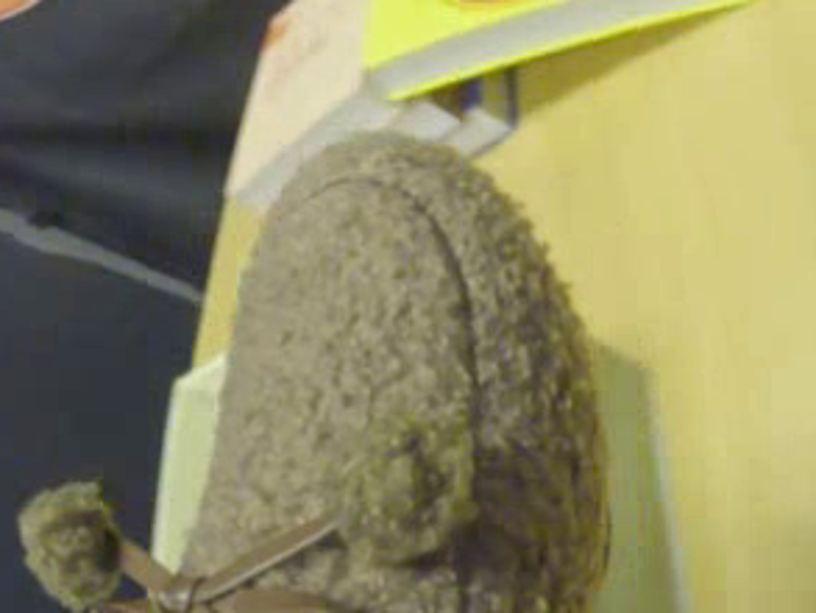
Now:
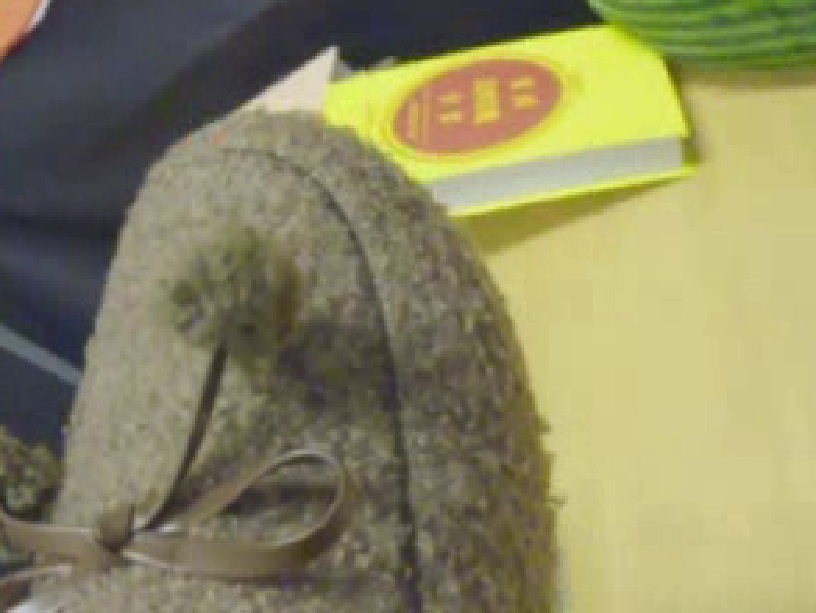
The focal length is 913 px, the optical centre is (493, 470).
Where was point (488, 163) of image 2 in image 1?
[545, 1]
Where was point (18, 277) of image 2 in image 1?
[105, 194]
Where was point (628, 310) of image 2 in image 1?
[707, 133]
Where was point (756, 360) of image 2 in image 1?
out of view
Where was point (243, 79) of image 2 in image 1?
out of view
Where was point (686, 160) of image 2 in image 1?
out of view
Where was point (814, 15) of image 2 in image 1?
out of view
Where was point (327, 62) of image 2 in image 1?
out of view
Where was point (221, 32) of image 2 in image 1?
out of view
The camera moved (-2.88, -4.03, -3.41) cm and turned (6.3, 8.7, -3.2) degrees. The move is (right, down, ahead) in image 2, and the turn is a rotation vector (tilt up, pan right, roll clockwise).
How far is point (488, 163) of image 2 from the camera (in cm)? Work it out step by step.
Same point in image 1: (545, 1)
Lens distortion: too large to triangulate
Depth by eye ≈ 59.0 cm
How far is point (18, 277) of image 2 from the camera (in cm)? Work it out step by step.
Same point in image 1: (105, 194)
Lens distortion: too large to triangulate
Depth by eye ≈ 110.5 cm
